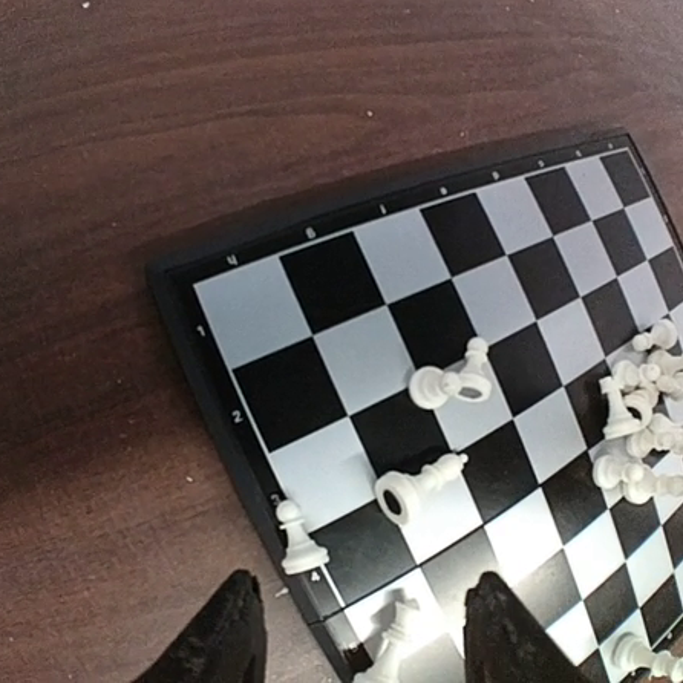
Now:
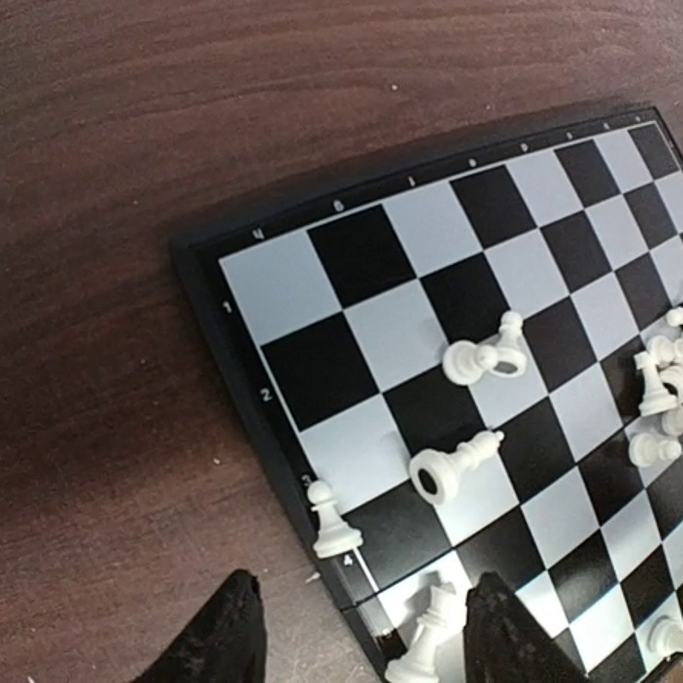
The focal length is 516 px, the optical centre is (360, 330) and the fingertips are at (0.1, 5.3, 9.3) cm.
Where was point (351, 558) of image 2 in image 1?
[318, 574]
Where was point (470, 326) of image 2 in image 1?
[437, 352]
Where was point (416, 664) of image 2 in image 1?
[380, 677]
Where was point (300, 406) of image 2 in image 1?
[270, 428]
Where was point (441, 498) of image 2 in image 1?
[405, 518]
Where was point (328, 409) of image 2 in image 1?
[297, 431]
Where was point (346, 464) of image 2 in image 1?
[314, 484]
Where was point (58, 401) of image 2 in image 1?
[37, 418]
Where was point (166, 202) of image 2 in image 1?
[144, 226]
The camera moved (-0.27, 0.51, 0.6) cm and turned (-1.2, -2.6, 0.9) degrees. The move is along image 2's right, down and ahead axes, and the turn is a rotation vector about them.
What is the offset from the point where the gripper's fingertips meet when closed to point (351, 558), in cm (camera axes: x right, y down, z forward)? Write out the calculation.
Match in image 1: (318, 574)
Lens distortion: too large to triangulate
Estimated depth ≈ 16.5 cm
Right of the camera ≈ -0.3 cm
Down from the camera ≈ 7.8 cm
From the fingertips = (right, down, depth) - fingertips = (-0.3, 7.8, 16.5) - (0.1, 5.3, 9.3) = (-0.4, 2.5, 7.2) cm
Between the fingers? no
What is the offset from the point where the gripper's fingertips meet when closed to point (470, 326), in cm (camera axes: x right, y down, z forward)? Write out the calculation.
Match in image 1: (437, 352)
Lens distortion: small
Without the rotation = (437, 352) rotated by (1.2, 2.6, -0.9) degrees = (461, 340)
Parallax in y = 340 - 326 = 14 px
Pixels from centre = 340 - 330 = 10 px
Depth = (focal length * move down - pixels from centre * move ahead) / parallax = (516 * 0.51 - 10 * 0.6) / 14 = (263.16 - 6) / 14 = 257.16 / 14 = 18.4 cm
Right of the camera = (x - centre x) * depth / focal length = (470 - 360) * 18.4 / 516 = 3.9 cm
Down from the camera = (y - centre y) * depth / focal length = (326 - 330) * 18.4 / 516 = -0.1 cm
From the fingertips = (right, down, depth) - fingertips = (3.9, -0.1, 18.4) - (0.1, 5.3, 9.3) = (3.8, -5.4, 9.1) cm
Between the fingers? no
